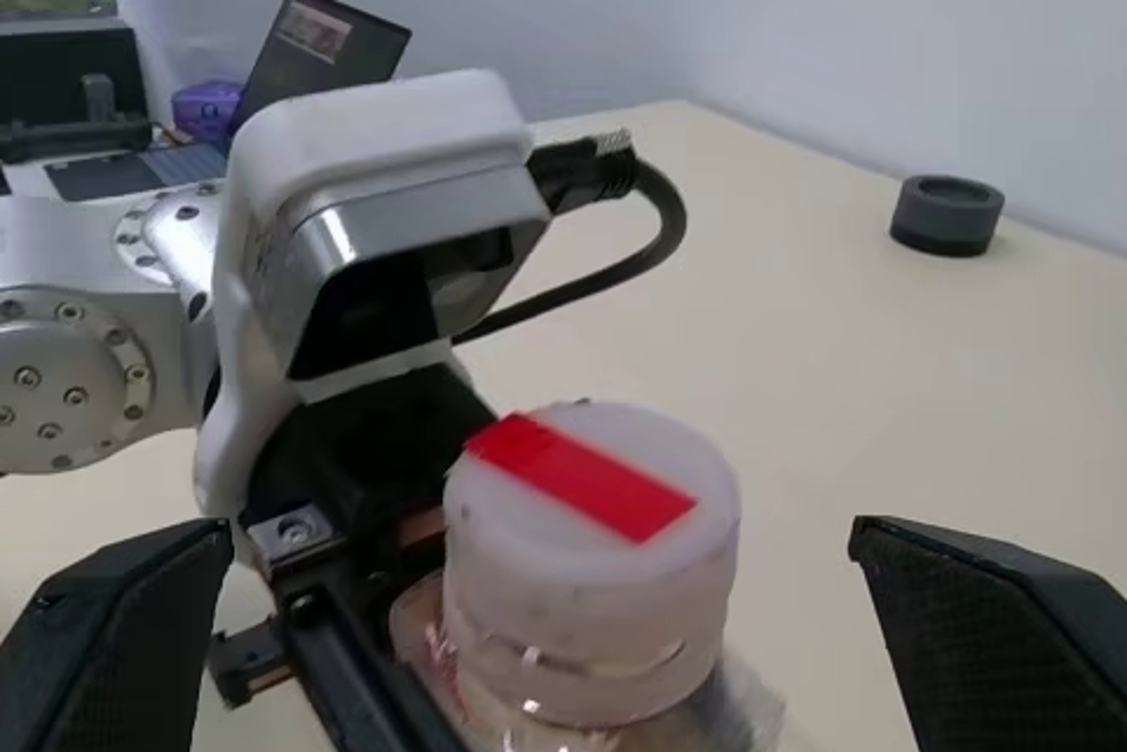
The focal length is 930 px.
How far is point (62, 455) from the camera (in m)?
0.232
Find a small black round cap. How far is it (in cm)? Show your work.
Pixel: (947, 214)
Opposite edges: (897, 202), (994, 230)
Size in pixels = sqrt((994 - 897)^2 + (230 - 202)^2) = 101 px
True size: about 6.6 cm
Distance from the camera = focal length * true size / size in pixels = 930 * 6.6 / 101 = 60.8 cm
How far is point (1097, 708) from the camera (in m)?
0.065
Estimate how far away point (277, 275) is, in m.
0.143
